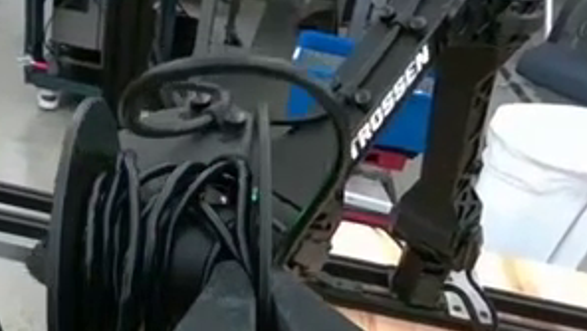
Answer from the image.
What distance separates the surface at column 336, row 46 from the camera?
236.2 centimeters

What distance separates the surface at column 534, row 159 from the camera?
179.7 centimeters

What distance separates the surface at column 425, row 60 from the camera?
45.8 centimeters

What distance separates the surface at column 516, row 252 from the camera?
196.2 centimeters

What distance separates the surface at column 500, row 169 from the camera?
188.9 centimeters

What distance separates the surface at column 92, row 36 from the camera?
257.7 centimeters

